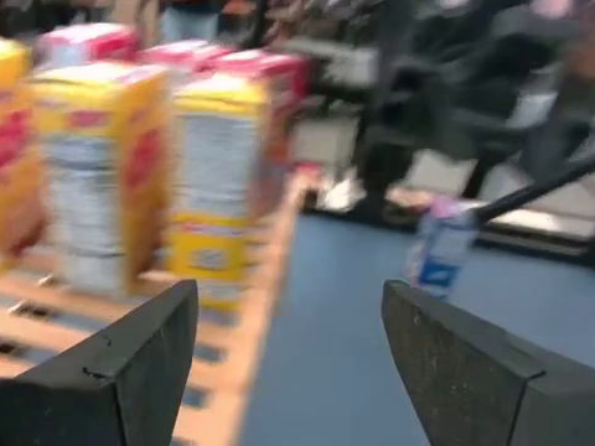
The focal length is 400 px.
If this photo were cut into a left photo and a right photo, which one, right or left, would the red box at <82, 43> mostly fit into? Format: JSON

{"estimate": "left"}

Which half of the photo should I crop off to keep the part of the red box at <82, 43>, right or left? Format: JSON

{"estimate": "right"}

